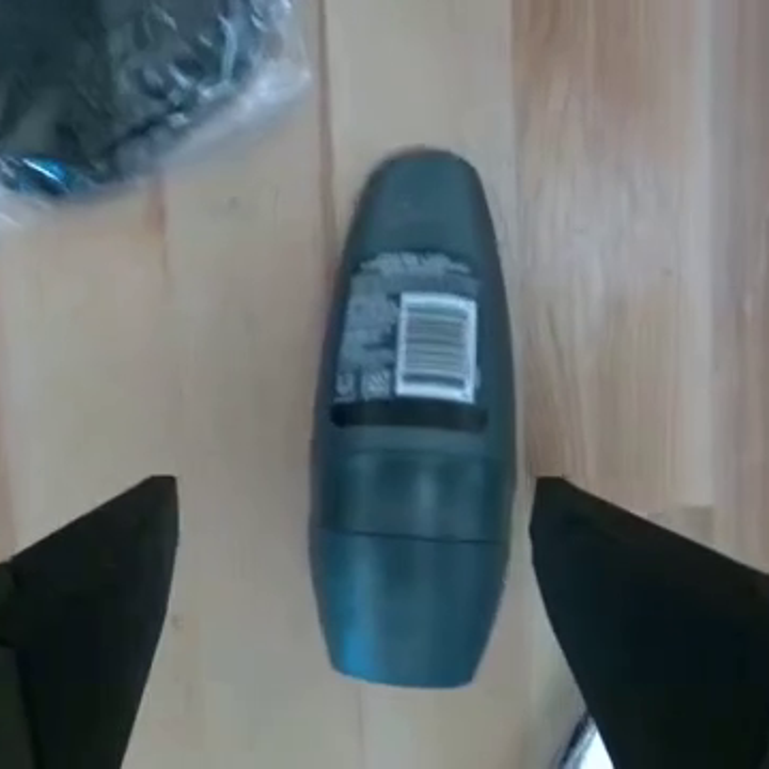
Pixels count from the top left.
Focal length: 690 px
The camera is 175 millimeters above the table.
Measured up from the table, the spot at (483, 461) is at 34 millimeters.
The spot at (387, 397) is 34 millimeters above the table.
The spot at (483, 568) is 34 millimeters above the table.
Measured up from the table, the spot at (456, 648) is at 36 millimeters.
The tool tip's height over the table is 68 millimeters.
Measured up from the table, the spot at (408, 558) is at 40 millimeters.
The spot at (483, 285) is 22 millimeters above the table.
